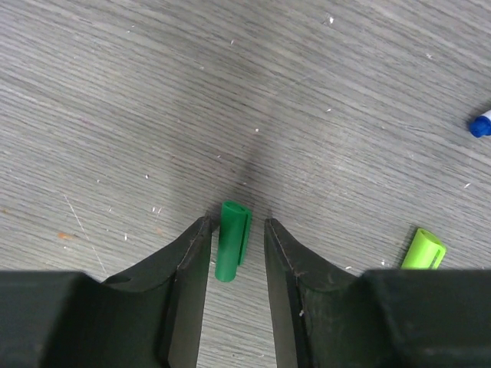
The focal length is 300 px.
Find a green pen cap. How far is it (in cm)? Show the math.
Position in the image: (235, 220)
Edge pixels: (219, 240), (246, 243)
Size in the image = √((246 − 219)² + (243 − 240)²) = 27 px
Actual size ≈ 1.4 cm
Depth = focal length × actual size ÷ size in the image = 300 × 1.4 ÷ 27 = 15.6 cm
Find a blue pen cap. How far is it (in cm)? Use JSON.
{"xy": [479, 128], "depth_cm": 13.0}
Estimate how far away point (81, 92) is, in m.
0.13
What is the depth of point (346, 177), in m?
0.14
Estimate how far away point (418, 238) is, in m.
0.15
